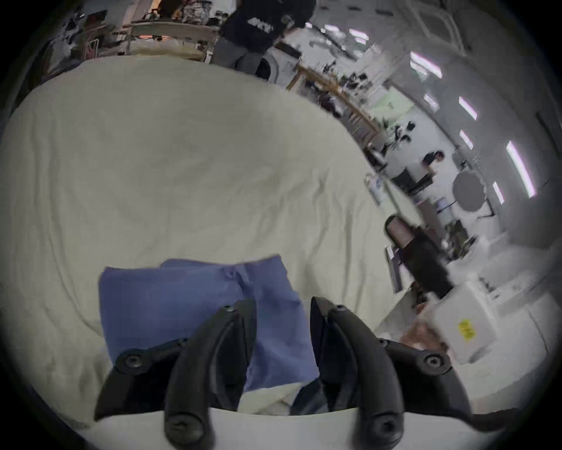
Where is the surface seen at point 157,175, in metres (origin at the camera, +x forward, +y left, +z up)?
(0.209, 0.197, 0.079)

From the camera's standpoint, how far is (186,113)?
300mm

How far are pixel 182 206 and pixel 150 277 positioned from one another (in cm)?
11.5

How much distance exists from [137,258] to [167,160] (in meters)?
0.174

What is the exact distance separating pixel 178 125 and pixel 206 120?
8.0cm

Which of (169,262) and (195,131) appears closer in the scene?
(169,262)

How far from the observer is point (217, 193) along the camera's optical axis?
0.885 ft

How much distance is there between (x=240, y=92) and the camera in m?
0.523

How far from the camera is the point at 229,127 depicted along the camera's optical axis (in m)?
0.369

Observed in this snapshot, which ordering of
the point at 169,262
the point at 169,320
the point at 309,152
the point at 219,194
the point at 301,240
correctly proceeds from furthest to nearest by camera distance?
the point at 309,152, the point at 301,240, the point at 219,194, the point at 169,262, the point at 169,320

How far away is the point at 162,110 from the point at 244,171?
26.2cm

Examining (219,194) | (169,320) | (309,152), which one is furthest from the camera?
(309,152)

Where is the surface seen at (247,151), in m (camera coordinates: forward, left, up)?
(0.365, 0.080, 0.175)

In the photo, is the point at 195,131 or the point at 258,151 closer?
the point at 195,131

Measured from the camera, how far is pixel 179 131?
0.267m

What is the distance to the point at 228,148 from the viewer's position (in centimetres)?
33.1

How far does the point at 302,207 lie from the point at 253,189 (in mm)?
132

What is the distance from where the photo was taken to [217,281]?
20.4 centimetres

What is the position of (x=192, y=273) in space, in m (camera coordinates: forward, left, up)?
(0.189, 0.114, -0.061)

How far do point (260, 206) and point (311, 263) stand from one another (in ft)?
0.495

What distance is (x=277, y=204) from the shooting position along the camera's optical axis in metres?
0.347

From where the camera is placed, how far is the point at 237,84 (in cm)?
55.9

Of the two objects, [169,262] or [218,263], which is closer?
[169,262]
